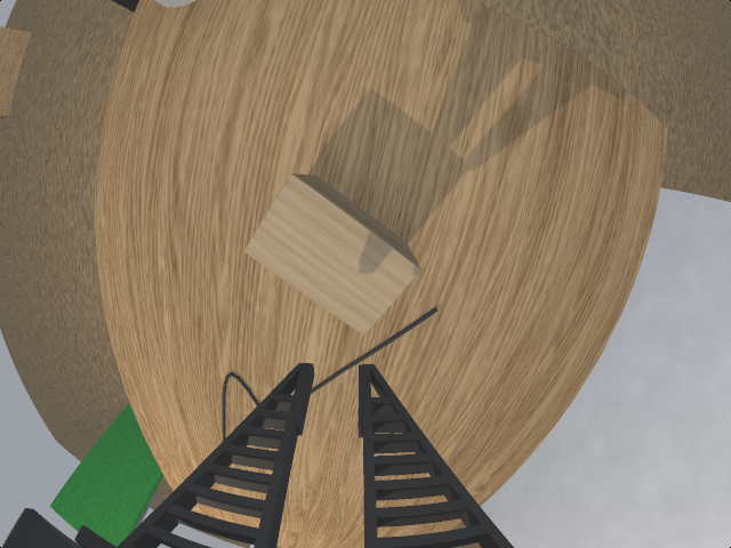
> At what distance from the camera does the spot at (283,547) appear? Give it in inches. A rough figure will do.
16 in
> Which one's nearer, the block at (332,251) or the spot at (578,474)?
The block at (332,251)
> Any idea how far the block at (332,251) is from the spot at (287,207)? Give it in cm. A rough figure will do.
3 cm
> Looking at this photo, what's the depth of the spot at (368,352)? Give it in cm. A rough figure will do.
21 cm
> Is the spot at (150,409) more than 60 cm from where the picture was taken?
No
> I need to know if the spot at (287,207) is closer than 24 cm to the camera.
Yes
